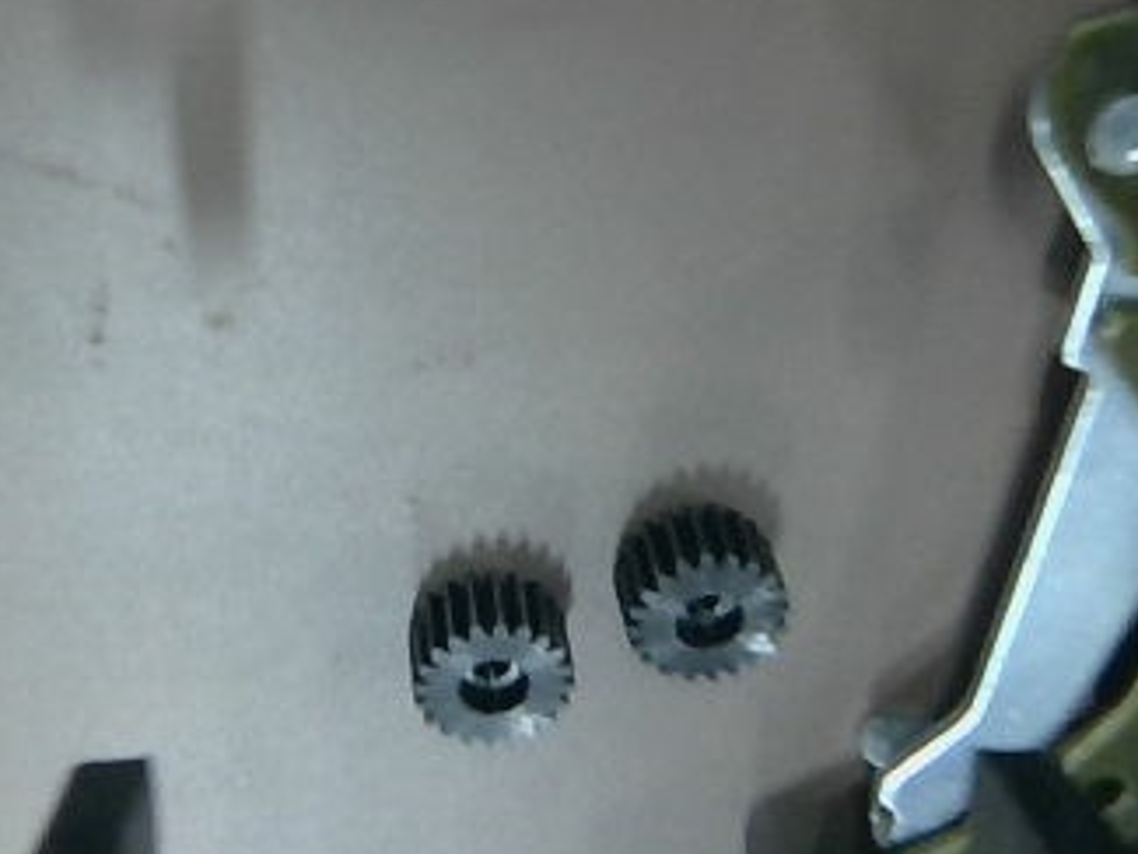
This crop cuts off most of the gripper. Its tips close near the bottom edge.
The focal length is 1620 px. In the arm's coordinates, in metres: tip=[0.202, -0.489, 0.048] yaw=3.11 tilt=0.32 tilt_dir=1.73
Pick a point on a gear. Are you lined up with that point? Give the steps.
Gear: at (695, 568)
Spot straight below the gripper: (496, 493)
Offset right in the picture ≈ 0.025 m
Offset up in the picture ≈ -0.006 m
Picture right, in the arm's axes = (cos(yaw), sin(yaw)) = (cos(3.11), sin(3.11)) = (-1.000, 0.032)
Picture up, in the arm's axes = (-sin(yaw), cos(yaw)) = (-0.032, -1.000)
Move = offset right × picture right + offset up × picture up = 0.025 × (-1.000, 0.032) + (-0.006) × (-0.032, -1.000) = (-0.025, 0.007) m
New position = tip + move = (0.202, -0.489) + (-0.025, 0.007) = (0.177, -0.482) m
Distance to move = √((-0.025)² + 0.007²) = 0.026 m
Lined up (within 0.02 m)? 0.026 ≥ 0.02, so no
